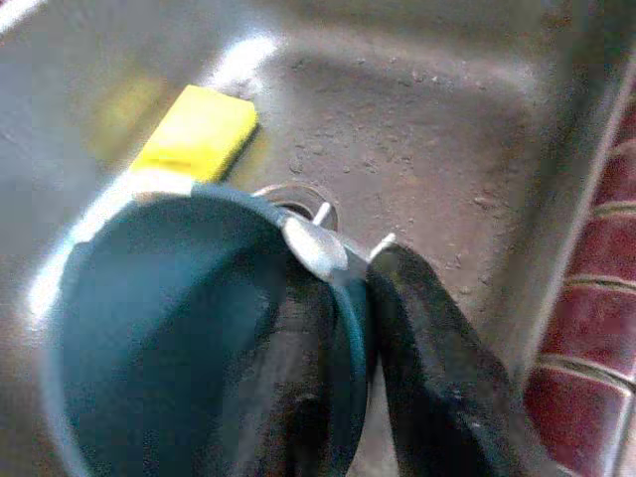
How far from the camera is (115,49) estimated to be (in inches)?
11.20

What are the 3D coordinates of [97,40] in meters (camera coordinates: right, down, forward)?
(-0.153, -0.134, 0.272)

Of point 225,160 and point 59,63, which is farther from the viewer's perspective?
point 225,160

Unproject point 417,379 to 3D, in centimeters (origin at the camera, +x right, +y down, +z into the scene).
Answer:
(1.5, 2.2, 6.2)

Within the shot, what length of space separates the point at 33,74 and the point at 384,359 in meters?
0.286

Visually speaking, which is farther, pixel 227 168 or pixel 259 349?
pixel 227 168

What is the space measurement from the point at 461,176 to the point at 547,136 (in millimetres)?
66

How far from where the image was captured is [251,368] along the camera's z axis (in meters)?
0.060

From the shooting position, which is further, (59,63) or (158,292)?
(59,63)

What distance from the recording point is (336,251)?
85 mm

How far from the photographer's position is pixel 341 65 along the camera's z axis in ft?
1.173

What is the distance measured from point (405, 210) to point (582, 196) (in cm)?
18.0

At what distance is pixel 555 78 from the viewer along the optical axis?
28.9 cm

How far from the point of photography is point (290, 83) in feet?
1.202

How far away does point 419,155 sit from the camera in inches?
11.80

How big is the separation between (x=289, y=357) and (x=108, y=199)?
0.314 meters

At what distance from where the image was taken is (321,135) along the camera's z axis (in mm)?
330
